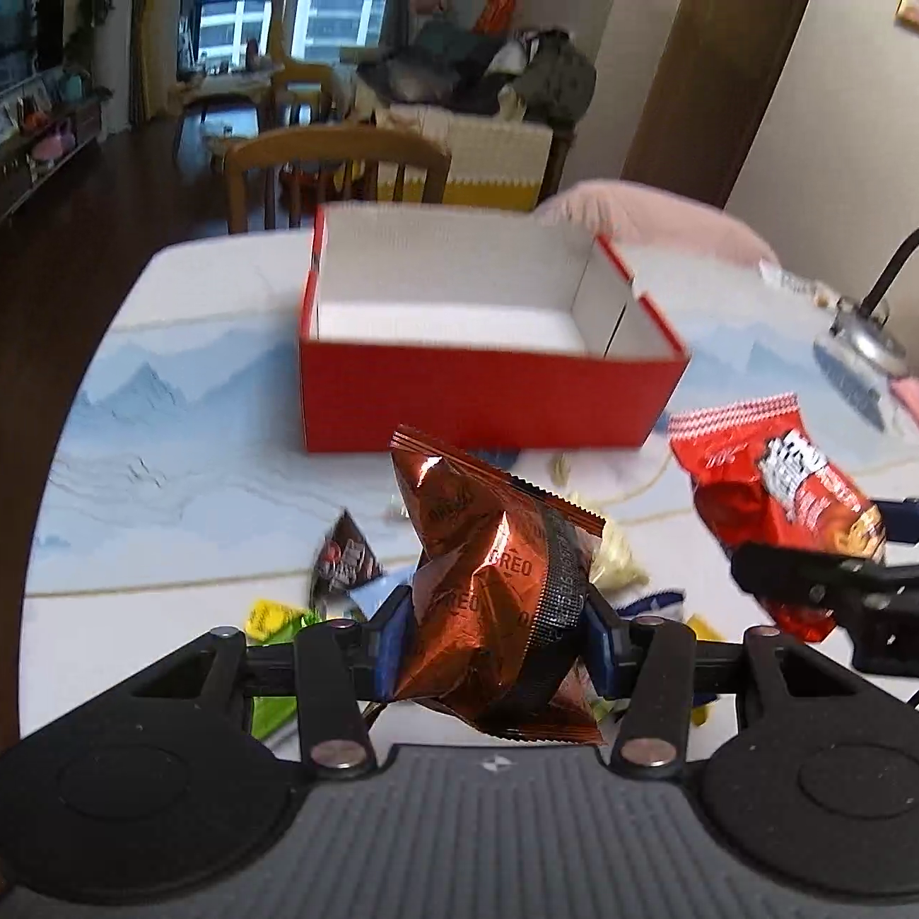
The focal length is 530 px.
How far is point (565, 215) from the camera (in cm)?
89.8
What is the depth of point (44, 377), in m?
1.265
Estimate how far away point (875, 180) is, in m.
0.813
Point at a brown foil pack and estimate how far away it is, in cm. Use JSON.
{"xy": [502, 579], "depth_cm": 12.9}
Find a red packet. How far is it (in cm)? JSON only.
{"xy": [765, 483], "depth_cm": 18.4}
